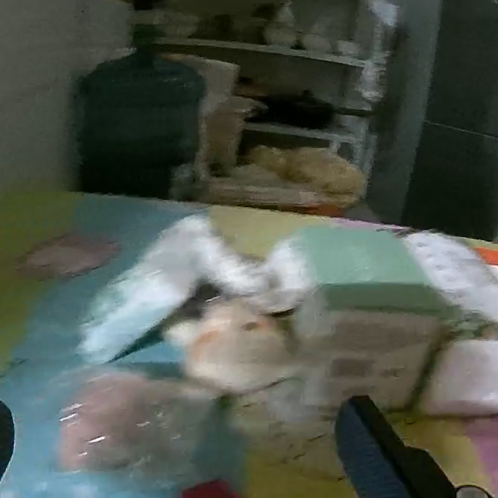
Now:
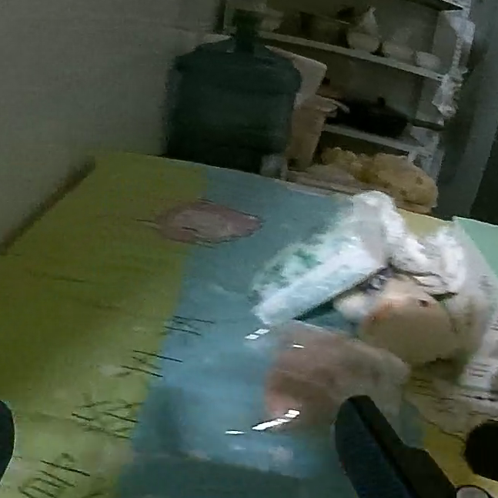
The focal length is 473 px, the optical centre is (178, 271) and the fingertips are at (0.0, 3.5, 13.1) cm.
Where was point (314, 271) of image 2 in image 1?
[123, 308]
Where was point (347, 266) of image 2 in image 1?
[149, 302]
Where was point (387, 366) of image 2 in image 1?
[182, 401]
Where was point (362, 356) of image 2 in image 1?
[149, 396]
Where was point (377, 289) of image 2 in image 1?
[202, 316]
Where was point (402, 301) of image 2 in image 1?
[227, 326]
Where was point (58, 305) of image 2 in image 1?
out of view
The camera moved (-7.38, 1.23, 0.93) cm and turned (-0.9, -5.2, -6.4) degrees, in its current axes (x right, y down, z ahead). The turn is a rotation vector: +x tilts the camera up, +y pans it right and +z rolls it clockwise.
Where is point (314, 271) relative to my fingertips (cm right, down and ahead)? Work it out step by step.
Same point in image 1: (123, 308)
Lens distortion: small
With the camera's turn undone = (123, 308) rotated by (0.9, 5.2, 6.4) degrees = (163, 296)
Disparity in x = 163 - 314 = -151 px
Pixels from centre = 163 - 178 = -15 px
Depth = (focal length * move right - pixels from centre * move ahead) / disparity = (473 * (-7.38) - (-15) * 0.93) / (-151) = (-3490.74 - (-13.95)) / (-151) = -3476.79 / (-151) = 23.0 cm
Right of the camera ~ 6.9 cm
Down from the camera ~ 0.0 cm
From the fingertips = (right, down, depth) - fingertips = (6.9, 0.0, 23.0) - (0.0, 3.5, 13.1) = (6.9, -3.5, 9.9) cm
Would closing now pinch that exact spot? no
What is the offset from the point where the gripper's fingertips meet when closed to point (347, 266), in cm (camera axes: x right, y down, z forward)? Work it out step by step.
Same point in image 1: (149, 302)
Lens distortion: small
With the camera's turn undone = (149, 302) rotated by (0.9, 5.2, 6.4) degrees = (189, 293)
Disparity in x = 189 - 347 = -158 px
Pixels from centre = 189 - 178 = 11 px
Depth = (focal length * move right - pixels from centre * move ahead) / disparity = (473 * (-7.38) - 11 * 0.93) / (-158) = (-3490.74 - 10.23) / (-158) = -3500.97 / (-158) = 22.2 cm
Right of the camera ~ 8.3 cm
Down from the camera ~ -0.3 cm
From the fingertips = (right, down, depth) - fingertips = (8.3, -0.3, 22.2) - (0.0, 3.5, 13.1) = (8.3, -3.8, 9.1) cm
Would closing now pinch that exact spot? no
